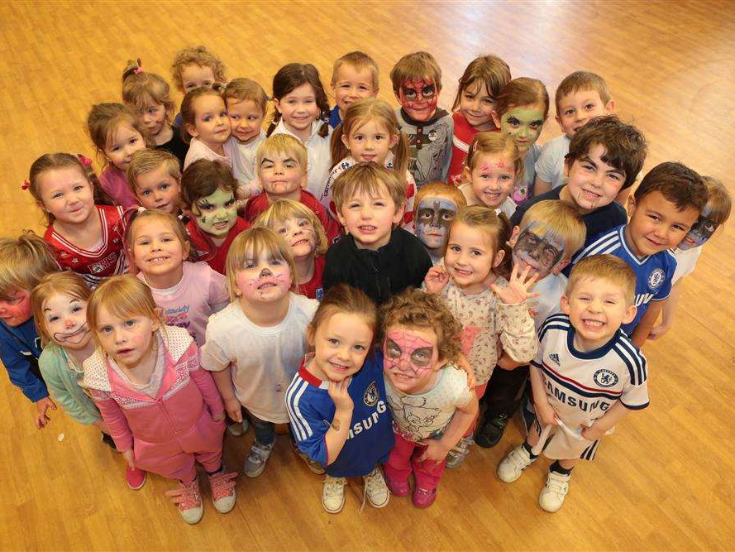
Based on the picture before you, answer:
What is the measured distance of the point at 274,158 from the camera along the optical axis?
2384 mm

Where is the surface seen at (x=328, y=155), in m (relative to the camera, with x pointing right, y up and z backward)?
(-0.21, 0.66, -2.93)

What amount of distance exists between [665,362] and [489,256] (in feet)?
5.37

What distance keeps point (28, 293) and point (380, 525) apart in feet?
5.60

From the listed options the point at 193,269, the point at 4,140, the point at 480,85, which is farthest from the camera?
the point at 4,140

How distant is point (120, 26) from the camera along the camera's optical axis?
6.25 m

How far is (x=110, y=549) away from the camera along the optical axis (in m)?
2.23

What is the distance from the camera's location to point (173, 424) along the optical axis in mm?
2030

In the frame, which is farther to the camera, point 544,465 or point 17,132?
point 17,132

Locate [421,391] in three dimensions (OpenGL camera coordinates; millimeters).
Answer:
(188, -403, -1895)

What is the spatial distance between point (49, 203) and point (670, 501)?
3.00 m

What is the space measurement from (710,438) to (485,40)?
15.3 feet

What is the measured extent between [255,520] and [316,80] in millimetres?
2184

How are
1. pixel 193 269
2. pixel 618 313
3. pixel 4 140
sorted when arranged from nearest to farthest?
pixel 618 313, pixel 193 269, pixel 4 140

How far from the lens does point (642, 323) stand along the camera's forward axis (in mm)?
2385

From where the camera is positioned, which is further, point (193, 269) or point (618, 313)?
point (193, 269)

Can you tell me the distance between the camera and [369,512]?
2.35m

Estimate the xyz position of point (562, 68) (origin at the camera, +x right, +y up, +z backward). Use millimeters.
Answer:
(1940, 2066, -5395)

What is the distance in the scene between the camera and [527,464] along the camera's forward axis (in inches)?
96.6

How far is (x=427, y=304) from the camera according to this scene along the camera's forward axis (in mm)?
1821

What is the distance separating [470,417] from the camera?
2.03 metres

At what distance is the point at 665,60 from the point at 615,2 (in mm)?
1581

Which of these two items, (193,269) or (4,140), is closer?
(193,269)
